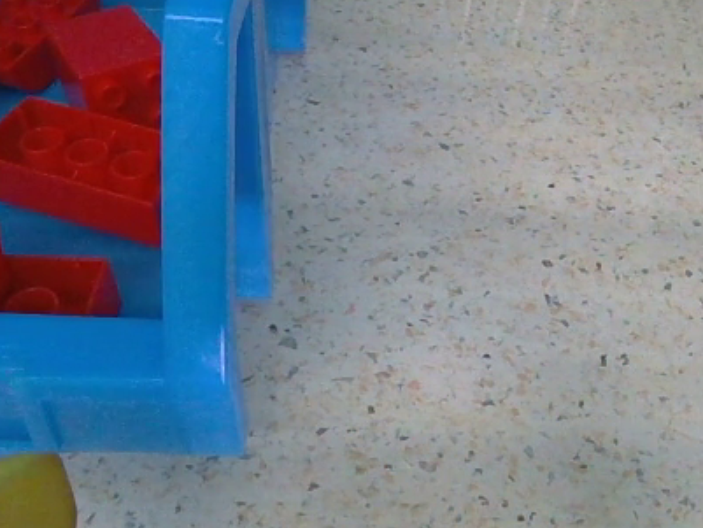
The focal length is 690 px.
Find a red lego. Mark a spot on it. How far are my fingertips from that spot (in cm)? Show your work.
Where the fingertips would meet: pixel (410, 488), depth ≈ 9.3 cm
Red lego: pixel (69, 164), depth ≈ 21.0 cm
Forward = object depth - fingertip depth = 21.0 - 9.3 = 11.7 cm
Right of the fingertips ≈ -10.3 cm
Down from the fingertips ≈ -5.6 cm
Straight-line distance = √(forward² + right² + down²) = √(11.7² + (-10.3)² + (-5.6)²) = 16.6 cm
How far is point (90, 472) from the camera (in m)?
0.171
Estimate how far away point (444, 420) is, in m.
0.190
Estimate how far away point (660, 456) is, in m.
0.187
